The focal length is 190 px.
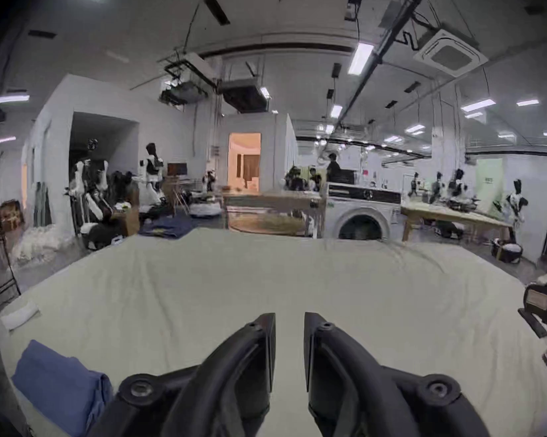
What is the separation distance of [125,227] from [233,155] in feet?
16.24

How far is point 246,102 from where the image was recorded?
497.5 centimetres

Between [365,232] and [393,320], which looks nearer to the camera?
[393,320]

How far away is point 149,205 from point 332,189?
11.267ft

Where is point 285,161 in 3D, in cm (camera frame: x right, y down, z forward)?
(37.9, -192.0, 618.2)

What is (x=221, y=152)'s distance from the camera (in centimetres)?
620.4

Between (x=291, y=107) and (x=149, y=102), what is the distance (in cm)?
639.3

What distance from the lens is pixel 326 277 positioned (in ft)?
1.78

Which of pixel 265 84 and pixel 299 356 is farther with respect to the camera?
pixel 265 84

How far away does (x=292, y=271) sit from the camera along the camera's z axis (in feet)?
1.91

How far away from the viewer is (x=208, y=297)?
1.380 ft

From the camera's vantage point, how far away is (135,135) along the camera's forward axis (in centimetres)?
364.5

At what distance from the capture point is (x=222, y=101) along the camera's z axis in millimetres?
5815

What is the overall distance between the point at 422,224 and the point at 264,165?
5093 millimetres

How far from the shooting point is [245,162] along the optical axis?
6612mm

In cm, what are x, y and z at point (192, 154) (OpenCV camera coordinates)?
(-265.0, -210.1, 560.4)

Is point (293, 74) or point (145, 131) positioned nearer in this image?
point (145, 131)

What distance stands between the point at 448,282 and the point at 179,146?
21.112 ft

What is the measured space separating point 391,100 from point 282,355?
10.43 m

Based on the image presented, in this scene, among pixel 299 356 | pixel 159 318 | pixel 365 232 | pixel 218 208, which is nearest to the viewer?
pixel 299 356

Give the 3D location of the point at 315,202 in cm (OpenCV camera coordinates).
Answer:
(31.0, -12.4, 137.8)

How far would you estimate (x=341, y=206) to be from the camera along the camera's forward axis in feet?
4.18

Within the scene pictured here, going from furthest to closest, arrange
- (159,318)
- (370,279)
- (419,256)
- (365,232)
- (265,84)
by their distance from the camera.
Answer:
(265,84) > (365,232) > (419,256) > (370,279) > (159,318)
